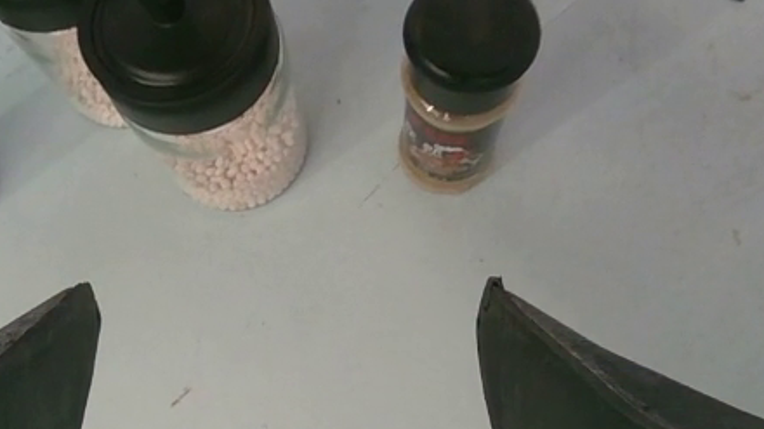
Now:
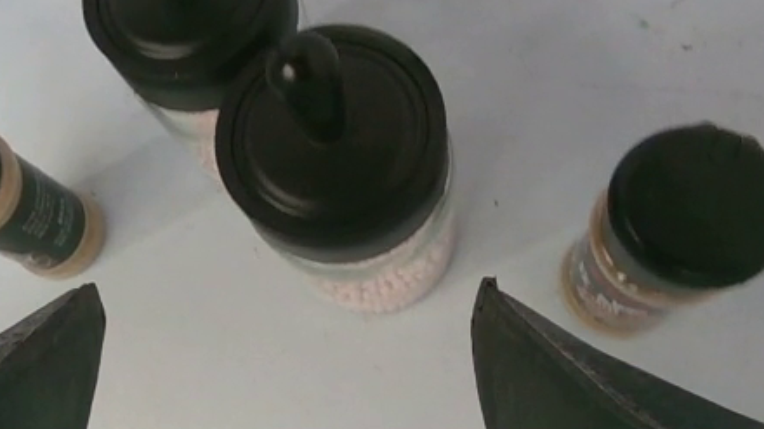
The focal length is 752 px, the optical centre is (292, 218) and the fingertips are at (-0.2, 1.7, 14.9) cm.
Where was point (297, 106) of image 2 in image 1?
out of view
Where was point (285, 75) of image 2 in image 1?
out of view
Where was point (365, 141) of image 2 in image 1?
[203, 20]
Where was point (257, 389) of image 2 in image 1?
[154, 293]
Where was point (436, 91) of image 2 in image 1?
out of view
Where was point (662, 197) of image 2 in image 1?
[444, 29]
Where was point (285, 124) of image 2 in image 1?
[134, 11]
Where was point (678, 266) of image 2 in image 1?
[470, 78]
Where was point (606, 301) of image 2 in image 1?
[431, 147]
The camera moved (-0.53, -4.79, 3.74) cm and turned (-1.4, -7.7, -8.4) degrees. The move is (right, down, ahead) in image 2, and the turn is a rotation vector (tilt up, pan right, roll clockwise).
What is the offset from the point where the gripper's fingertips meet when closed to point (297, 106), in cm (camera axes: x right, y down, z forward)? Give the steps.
In image 1: out of view, so can't triangulate
Depth ≈ 17.1 cm
Right of the camera = (x − centre x) × depth ÷ focal length = (297 − 292) × 17.1 ÷ 752 = 0.1 cm
Down from the camera = (y − centre y) × depth ÷ focal length = (106 − 218) × 17.1 ÷ 752 = -2.5 cm
From the fingertips = (right, down, depth) − fingertips = (0.1, -2.5, 17.1) − (-0.2, 1.7, 14.9) = (0.3, -4.2, 2.2) cm
Would the fingertips close on that exact spot? no
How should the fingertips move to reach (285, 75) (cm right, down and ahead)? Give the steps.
In image 1: out of view, so can't triangulate
Depth ≈ 16.0 cm
Right of the camera = (x − centre x) × depth ÷ focal length = (285 − 292) × 16.0 ÷ 752 = -0.1 cm
Down from the camera = (y − centre y) × depth ÷ focal length = (75 − 218) × 16.0 ÷ 752 = -3.0 cm
From the fingertips = (right, down, depth) − fingertips = (-0.1, -3.0, 16.0) − (-0.2, 1.7, 14.9) = (0.1, -4.7, 1.1) cm
Would the fingertips close on that exact spot? no
